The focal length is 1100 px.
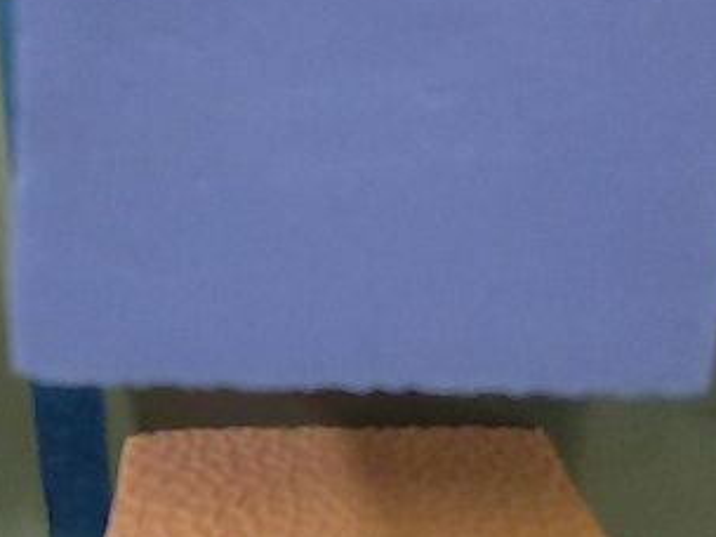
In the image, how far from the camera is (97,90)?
0.083 m

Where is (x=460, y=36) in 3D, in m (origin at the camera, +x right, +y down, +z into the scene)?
(0.008, -0.017, 0.085)

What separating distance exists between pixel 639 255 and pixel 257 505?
0.204 feet

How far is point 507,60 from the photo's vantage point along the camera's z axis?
0.085 meters

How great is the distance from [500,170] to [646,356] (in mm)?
20

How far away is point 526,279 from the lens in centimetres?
8.9

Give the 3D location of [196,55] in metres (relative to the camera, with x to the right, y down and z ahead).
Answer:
(-0.012, -0.016, 0.083)

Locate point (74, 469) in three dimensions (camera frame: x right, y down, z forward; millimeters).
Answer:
(-41, 29, 157)

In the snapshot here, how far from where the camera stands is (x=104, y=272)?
8.6 cm

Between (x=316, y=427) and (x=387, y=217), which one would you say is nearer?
(x=387, y=217)

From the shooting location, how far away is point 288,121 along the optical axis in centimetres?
8.5

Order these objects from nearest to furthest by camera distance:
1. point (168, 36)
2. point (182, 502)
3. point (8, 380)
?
point (168, 36)
point (182, 502)
point (8, 380)

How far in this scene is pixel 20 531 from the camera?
0.520 ft

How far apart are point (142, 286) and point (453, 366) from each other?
0.085 feet

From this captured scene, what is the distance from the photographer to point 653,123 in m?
0.087

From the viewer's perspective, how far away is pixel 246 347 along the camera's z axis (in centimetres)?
8.8

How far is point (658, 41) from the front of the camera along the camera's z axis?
3.38 inches

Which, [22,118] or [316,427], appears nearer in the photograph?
[22,118]

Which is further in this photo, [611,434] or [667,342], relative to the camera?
[611,434]

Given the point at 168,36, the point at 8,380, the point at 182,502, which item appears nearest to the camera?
the point at 168,36
